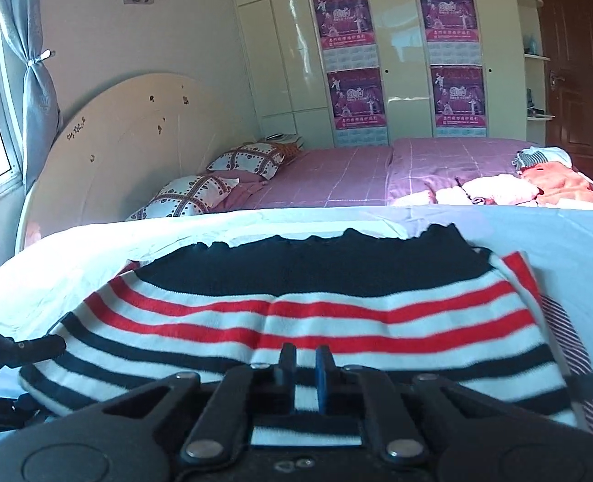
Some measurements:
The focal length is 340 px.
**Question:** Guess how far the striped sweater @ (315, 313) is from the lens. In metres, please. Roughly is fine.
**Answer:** 0.25 metres.

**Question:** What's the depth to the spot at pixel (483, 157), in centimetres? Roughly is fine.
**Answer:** 136 centimetres.

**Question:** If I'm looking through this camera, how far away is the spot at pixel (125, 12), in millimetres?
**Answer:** 1222 millimetres.

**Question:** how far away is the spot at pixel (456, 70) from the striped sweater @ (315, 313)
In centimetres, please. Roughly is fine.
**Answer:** 241 centimetres.

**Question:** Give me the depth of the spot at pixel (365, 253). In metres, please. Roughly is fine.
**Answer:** 0.33 metres.

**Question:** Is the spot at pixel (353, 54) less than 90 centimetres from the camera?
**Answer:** No.

